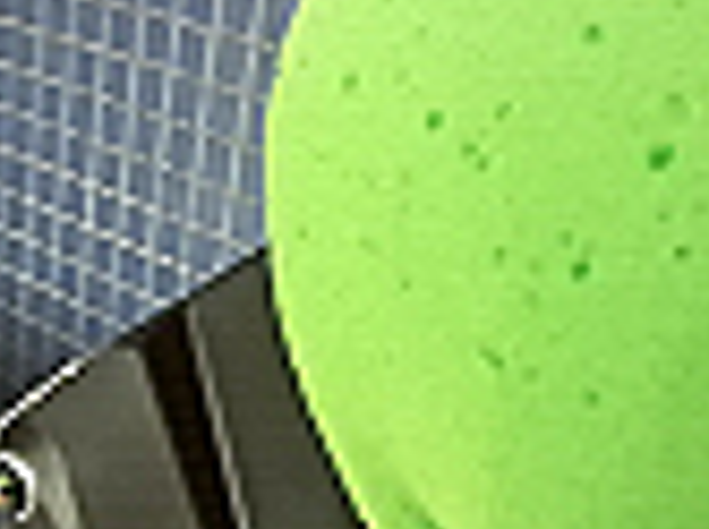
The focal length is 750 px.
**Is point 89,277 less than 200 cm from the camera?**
Yes.

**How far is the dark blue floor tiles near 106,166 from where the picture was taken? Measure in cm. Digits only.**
94.1

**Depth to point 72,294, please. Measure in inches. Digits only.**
39.9

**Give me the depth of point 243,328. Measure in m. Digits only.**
0.500

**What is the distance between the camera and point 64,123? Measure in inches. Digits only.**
38.3

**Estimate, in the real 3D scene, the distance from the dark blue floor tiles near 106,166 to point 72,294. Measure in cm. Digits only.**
18.6

